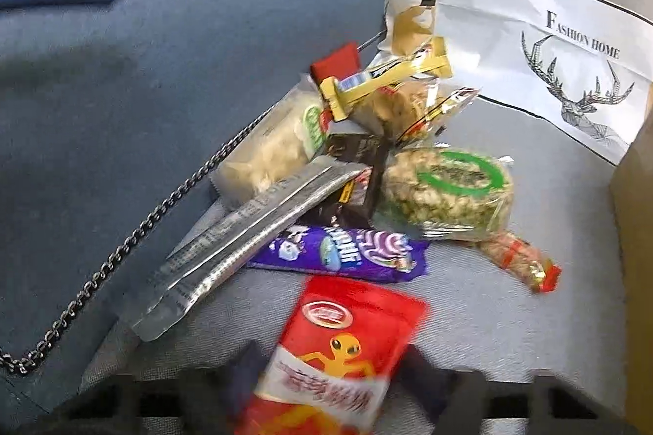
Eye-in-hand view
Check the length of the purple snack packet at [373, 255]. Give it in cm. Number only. 8.1
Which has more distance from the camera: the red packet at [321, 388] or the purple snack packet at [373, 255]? purple snack packet
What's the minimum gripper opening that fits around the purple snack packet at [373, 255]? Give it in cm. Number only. 2.5
